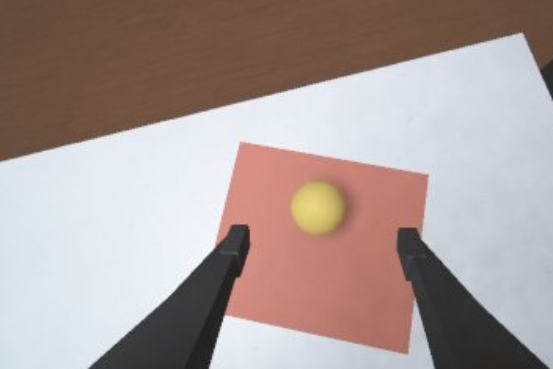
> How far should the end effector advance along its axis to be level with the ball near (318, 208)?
24.6 cm or so.
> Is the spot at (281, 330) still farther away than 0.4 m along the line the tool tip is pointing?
no
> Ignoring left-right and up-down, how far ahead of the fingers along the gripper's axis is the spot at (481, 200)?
About 31.1 cm, forward only.
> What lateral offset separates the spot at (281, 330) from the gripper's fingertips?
Roughly 4.9 cm to the left for the spot at (281, 330).
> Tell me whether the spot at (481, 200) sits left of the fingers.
no
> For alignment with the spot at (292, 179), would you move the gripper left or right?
The spot at (292, 179)? left.
